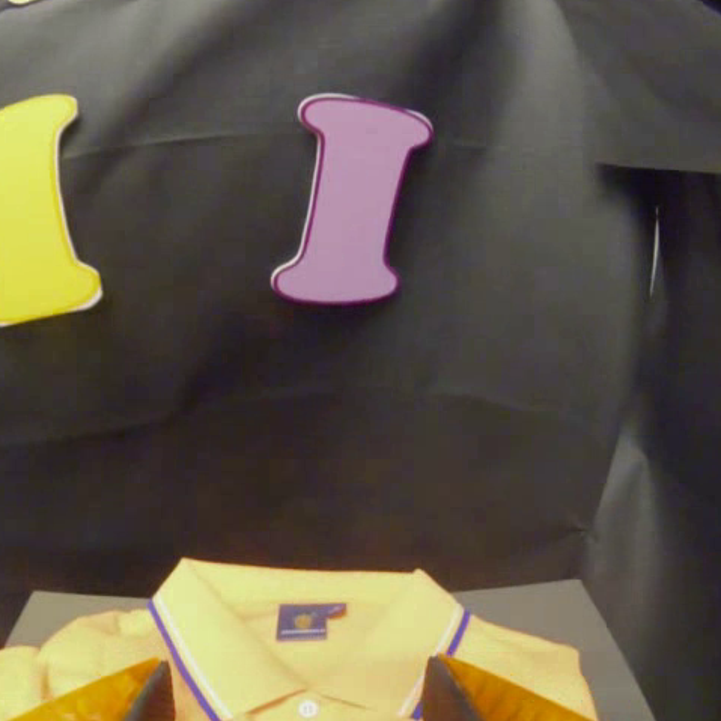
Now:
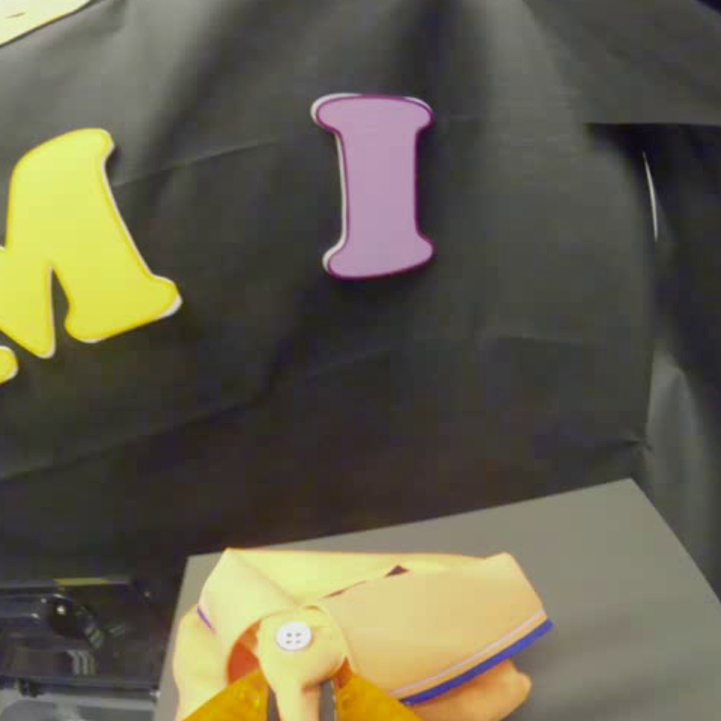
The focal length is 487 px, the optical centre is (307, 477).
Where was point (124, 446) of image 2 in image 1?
[17, 449]
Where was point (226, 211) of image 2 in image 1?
[178, 205]
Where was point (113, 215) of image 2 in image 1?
[54, 190]
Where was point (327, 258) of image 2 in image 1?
[276, 274]
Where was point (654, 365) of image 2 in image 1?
[617, 447]
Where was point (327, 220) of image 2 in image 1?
[286, 232]
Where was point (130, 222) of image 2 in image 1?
[68, 199]
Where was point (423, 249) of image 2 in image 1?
[387, 281]
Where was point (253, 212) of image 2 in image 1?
[207, 211]
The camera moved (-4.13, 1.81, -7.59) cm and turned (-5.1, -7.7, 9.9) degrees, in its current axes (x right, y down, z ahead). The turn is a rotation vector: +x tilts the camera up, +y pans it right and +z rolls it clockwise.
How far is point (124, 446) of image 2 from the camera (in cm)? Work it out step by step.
In image 1: (17, 449)
Lens distortion: too large to triangulate
Depth ≈ 66.9 cm
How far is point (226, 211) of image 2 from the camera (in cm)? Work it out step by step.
In image 1: (178, 205)
Lens distortion: too large to triangulate
Depth ≈ 47.7 cm
